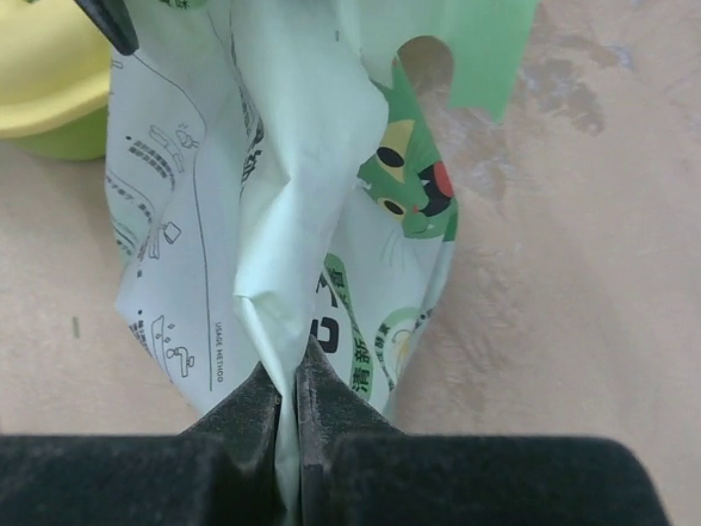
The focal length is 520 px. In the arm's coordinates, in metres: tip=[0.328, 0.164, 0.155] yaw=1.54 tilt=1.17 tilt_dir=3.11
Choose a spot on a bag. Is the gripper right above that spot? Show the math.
Bag: at (286, 211)
Where the gripper would land: (293, 343)
Gap right in the picture: about -0.001 m
Gap up in the picture: about 0.022 m
Picture right, in the arm's axes = (cos(yaw), sin(yaw)) = (cos(1.54), sin(1.54)) = (0.031, 1.000)
Picture up, in the arm's axes = (-sin(yaw), cos(yaw)) = (-1.000, 0.031)
Move = gap right * picture right + gap up * picture up = -0.001 * (0.031, 1.000) + 0.022 * (-1.000, 0.031) = (-0.022, 0.000) m
Target = tip + move = (0.328, 0.164) + (-0.022, 0.000) = (0.306, 0.164) m
Distance to move = sqrt((-0.022)^2 + 0.000^2) = 0.022 m
Lined up (within 0.02 m)? 0.022 >= 0.02, so no
